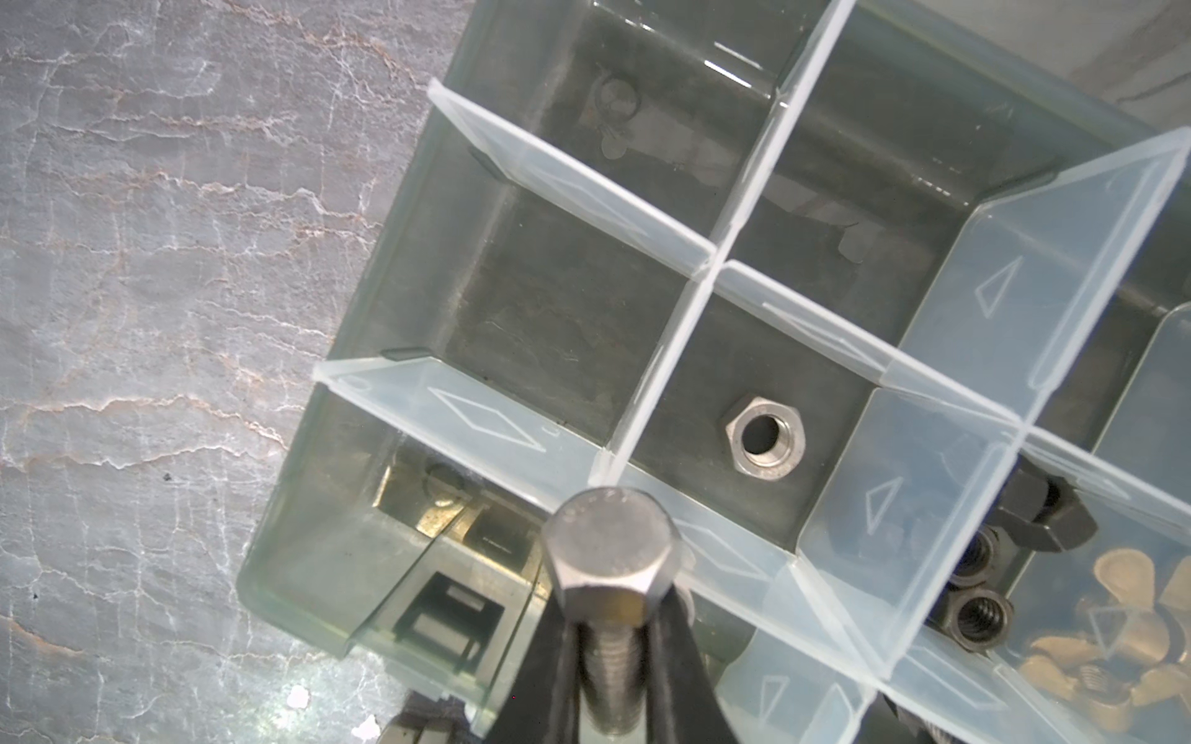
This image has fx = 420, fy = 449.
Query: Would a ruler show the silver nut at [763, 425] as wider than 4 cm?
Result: No
